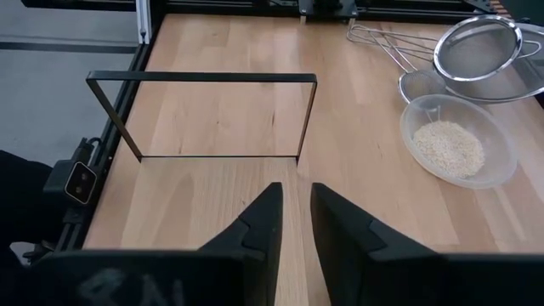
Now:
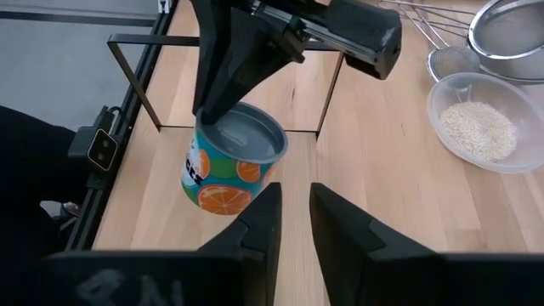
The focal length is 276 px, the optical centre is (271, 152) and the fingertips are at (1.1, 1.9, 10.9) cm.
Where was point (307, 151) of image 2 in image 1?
[288, 176]
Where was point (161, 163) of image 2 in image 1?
[143, 193]
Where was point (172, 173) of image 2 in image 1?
[154, 202]
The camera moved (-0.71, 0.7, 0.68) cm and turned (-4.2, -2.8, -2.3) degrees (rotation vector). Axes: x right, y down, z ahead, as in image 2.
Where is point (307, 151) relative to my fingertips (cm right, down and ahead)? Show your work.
Match in image 1: (288, 176)
Lens distortion: small
Corrected for the turn = (288, 176) rotated by (4.2, 2.8, 2.3) degrees = (301, 157)
Shift in x = 301 − 307 = -6 px, too small to triangulate
Depth by eye ≈ 33.6 cm
Right of the camera = (x − centre x) × depth / focal length = (307 − 271) × 33.6 / 276 = 4.4 cm
Down from the camera = (y − centre y) × depth / focal length = (151 − 152) × 33.6 / 276 = -0.1 cm
From the fingertips = (right, down, depth) − fingertips = (4.4, -0.1, 33.6) − (1.1, 1.9, 10.9) = (3.3, -2.0, 22.7) cm
Between the fingers? no
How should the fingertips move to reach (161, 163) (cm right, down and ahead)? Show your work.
Match in image 1: (143, 193)
Lens distortion: small
Corrected for the turn = (143, 193) rotated by (4.2, 2.8, 2.3) degrees = (159, 167)
Shift in y = 167 − 163 = 4 px, too small to triangulate
Depth by eye ≈ 32.2 cm
Right of the camera = (x − centre x) × depth / focal length = (161 − 271) × 32.2 / 276 = -12.8 cm
Down from the camera = (y − centre y) × depth / focal length = (163 − 152) × 32.2 / 276 = 1.3 cm
From the fingertips = (right, down, depth) − fingertips = (-12.8, 1.3, 32.2) − (1.1, 1.9, 10.9) = (-13.9, -0.6, 21.3) cm
Between the fingers? no
